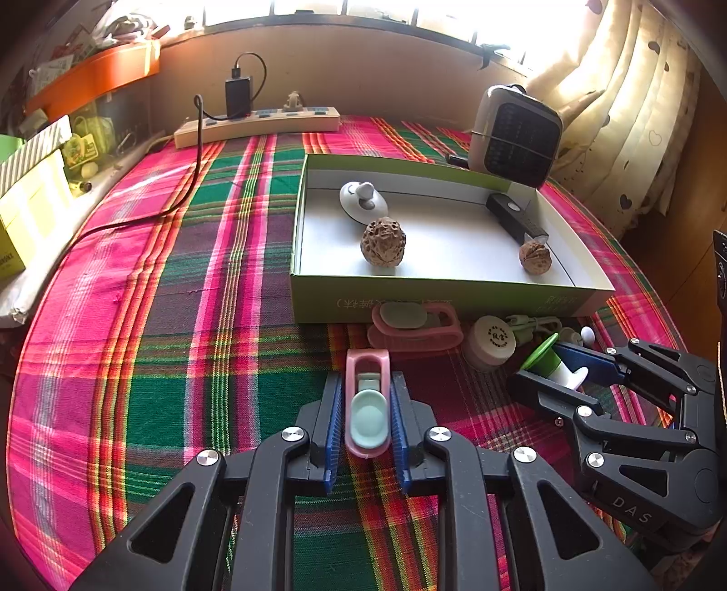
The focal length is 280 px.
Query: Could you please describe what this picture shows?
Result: Two black robotic grippers reach over a table with a colourful plaid cloth, one holding a pink and pale green item, near a shallow open box containing brown, wrinkled walnut-like objects and other small items.
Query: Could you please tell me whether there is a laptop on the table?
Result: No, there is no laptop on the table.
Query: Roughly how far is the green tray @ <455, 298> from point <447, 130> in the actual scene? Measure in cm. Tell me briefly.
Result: 50.2 centimeters
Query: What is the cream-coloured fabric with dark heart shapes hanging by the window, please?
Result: It is a curtain.
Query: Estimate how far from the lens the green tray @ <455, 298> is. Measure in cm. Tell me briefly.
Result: The camera is 13.6 centimeters from the green tray @ <455, 298>.
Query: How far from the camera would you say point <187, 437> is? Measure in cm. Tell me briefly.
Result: It's about 9.9 centimeters away.
